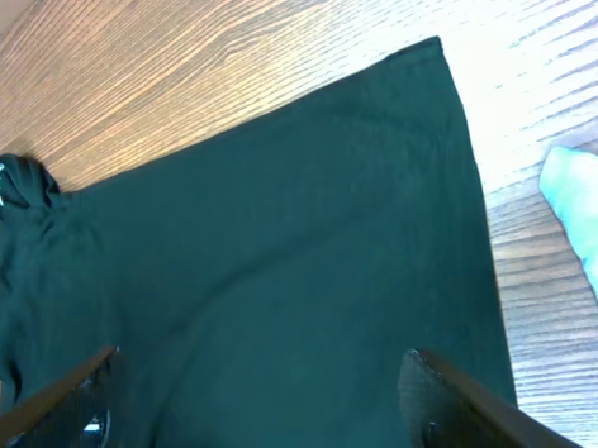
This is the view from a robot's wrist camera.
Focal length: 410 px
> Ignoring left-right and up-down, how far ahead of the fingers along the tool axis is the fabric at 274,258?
22.6 cm
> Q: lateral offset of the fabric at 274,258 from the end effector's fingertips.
Right: 0.7 cm
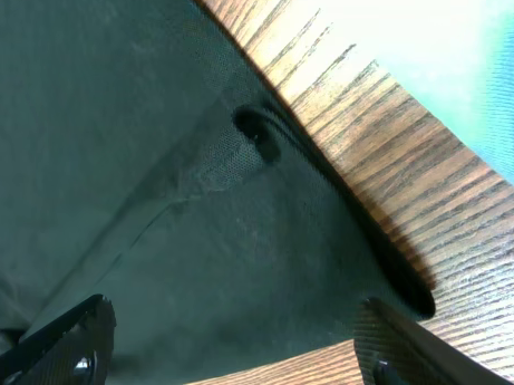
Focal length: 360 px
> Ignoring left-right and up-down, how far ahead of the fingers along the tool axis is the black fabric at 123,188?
12.3 cm
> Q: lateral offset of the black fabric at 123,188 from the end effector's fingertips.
Left: 6.6 cm
